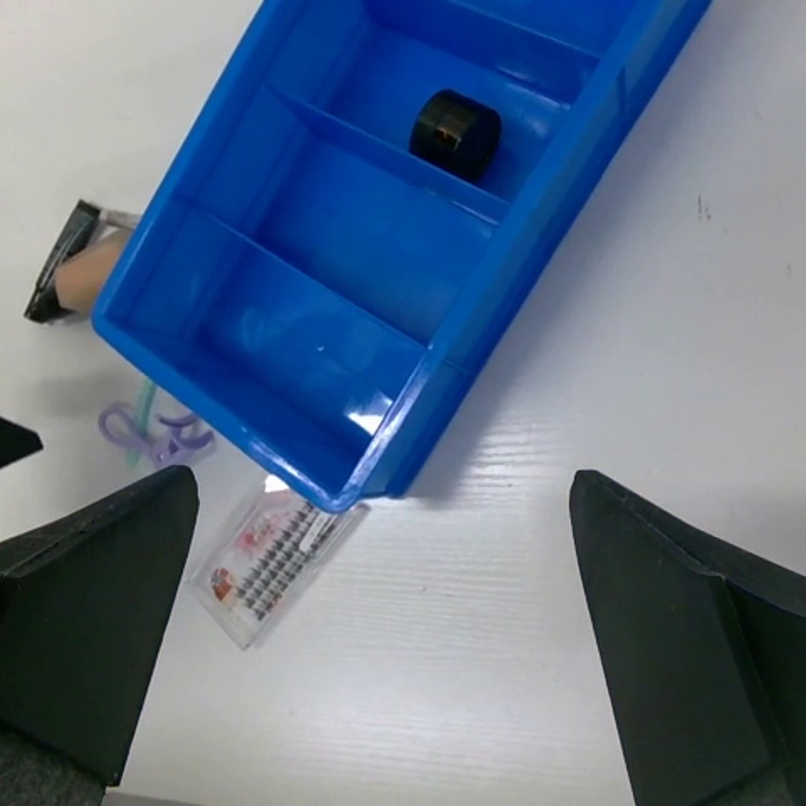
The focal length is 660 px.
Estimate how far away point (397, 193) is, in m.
0.407
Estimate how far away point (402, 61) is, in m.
0.417
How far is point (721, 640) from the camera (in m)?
0.077
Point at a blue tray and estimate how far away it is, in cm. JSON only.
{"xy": [299, 175], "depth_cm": 43.2}
